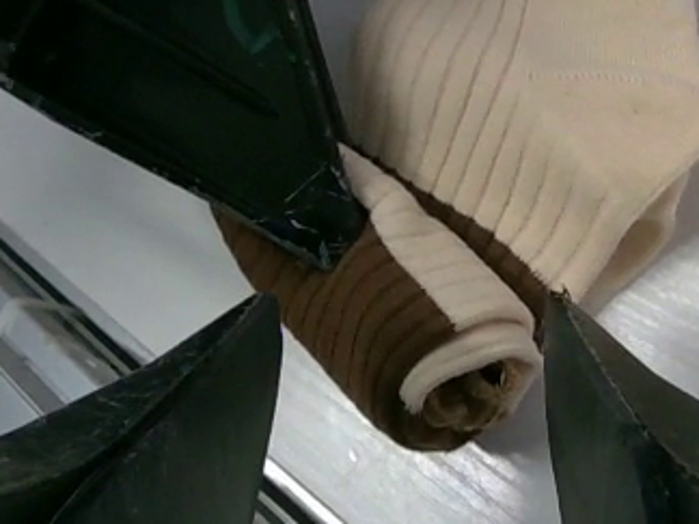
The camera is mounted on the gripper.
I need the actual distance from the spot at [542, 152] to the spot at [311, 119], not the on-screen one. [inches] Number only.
2.0
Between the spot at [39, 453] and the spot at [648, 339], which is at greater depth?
spot at [648, 339]
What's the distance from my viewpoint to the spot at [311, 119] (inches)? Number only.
7.2
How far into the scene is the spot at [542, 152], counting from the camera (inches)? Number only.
6.9
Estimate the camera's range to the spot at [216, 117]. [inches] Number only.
7.2
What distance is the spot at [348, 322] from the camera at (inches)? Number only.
7.0
